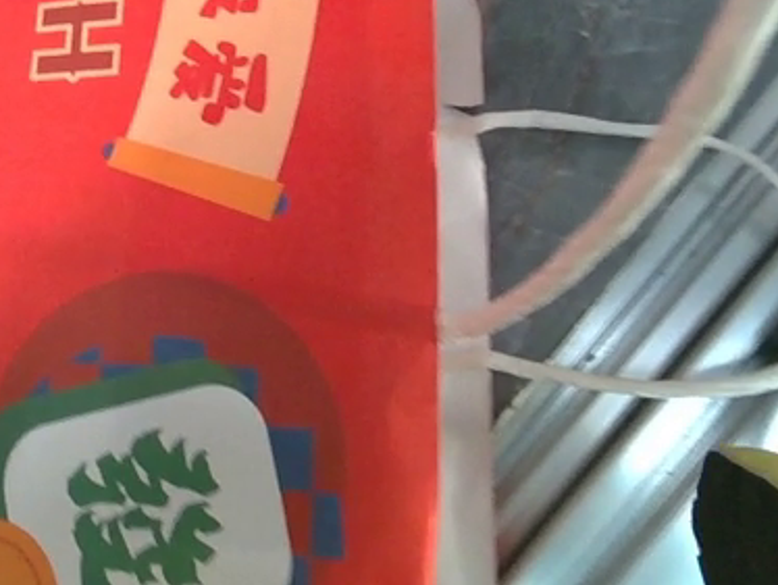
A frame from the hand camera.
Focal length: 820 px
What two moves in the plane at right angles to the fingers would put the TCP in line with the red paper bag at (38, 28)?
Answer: 5.0 centimeters left, then 3.3 centimeters up.
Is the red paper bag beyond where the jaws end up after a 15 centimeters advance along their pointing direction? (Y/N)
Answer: N.
